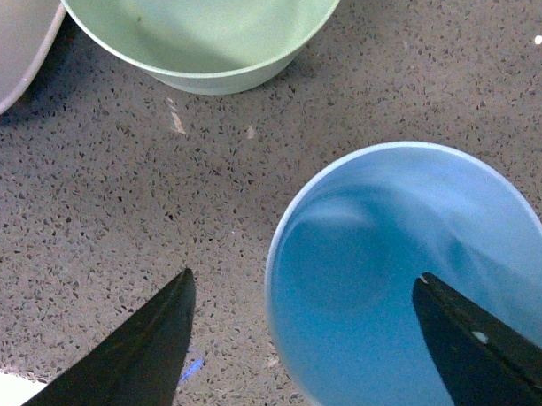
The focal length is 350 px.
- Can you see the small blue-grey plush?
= No
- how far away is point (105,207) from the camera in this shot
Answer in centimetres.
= 16.9
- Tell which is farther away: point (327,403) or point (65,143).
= point (65,143)
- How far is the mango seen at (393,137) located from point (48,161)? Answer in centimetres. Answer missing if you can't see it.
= missing
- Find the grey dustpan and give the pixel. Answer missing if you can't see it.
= missing
